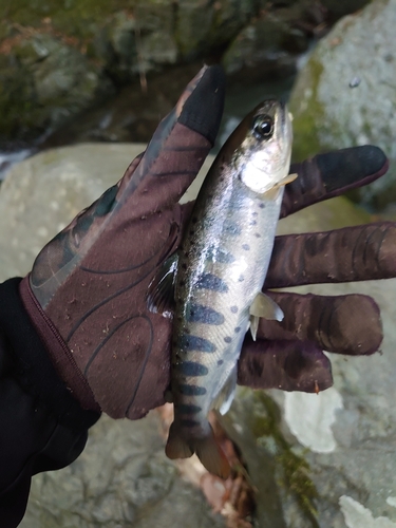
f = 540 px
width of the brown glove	4.3 in
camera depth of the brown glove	9.5 in
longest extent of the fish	6.5 in
